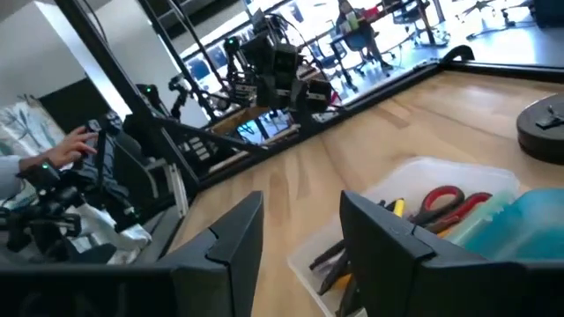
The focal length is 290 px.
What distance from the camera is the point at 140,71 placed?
3.475 meters

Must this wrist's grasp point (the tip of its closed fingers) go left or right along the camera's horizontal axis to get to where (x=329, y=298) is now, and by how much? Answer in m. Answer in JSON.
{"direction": "right", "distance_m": 0.037}

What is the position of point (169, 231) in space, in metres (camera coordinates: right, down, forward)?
(-0.241, 0.159, 0.618)

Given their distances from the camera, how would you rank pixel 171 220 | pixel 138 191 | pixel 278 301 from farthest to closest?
pixel 138 191 > pixel 171 220 > pixel 278 301

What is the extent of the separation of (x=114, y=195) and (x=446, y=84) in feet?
2.853

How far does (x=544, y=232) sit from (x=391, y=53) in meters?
3.843

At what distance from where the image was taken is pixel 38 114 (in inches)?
97.62

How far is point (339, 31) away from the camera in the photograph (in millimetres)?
3592

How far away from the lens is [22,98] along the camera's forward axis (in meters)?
2.419

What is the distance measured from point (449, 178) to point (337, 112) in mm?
408

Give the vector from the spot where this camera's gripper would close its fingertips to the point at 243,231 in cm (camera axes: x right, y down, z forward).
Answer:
(-2.0, 0.0, -3.8)

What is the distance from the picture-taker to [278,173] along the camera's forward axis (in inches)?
24.58

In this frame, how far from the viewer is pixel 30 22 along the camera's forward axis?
2.785 metres

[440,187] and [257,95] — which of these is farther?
[257,95]

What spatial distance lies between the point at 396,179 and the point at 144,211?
69.9cm

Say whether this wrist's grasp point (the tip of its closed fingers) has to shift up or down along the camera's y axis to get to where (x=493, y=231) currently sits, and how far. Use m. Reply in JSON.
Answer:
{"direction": "down", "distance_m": 0.043}

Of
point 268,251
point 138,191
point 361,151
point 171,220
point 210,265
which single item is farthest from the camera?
point 138,191

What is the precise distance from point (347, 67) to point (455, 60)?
3214mm

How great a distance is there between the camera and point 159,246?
0.566 metres

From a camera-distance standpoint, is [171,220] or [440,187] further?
[171,220]

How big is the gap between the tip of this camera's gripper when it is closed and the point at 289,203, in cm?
38.3

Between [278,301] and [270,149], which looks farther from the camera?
[270,149]

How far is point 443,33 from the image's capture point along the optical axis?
11.756ft

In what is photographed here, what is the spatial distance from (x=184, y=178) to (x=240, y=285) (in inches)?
28.35

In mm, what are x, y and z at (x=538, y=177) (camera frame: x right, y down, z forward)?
(264, 20, 291)

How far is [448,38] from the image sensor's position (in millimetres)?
3495

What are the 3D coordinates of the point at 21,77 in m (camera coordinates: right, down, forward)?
(-2.594, -0.807, 2.838)
